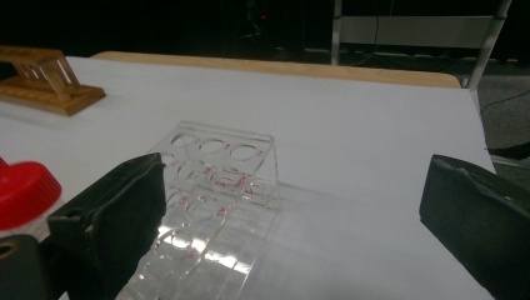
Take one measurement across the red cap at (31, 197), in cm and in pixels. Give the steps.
Actual span ≈ 1.9 cm
Opposite edges: (31, 161), (31, 220)
Span in pixels = 220 − 161 = 59 px
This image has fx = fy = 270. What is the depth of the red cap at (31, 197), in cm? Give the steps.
Depth = focal length × actual span ÷ span in pixels = 270 × 1.9 ÷ 59 = 8.7 cm
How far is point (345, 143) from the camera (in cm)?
28.2
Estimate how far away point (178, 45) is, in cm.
163.6
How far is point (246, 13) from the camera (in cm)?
191.7
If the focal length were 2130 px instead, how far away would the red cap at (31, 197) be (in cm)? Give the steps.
Depth = focal length × actual span ÷ span in pixels = 2130 × 1.9 ÷ 59 = 68.6 cm
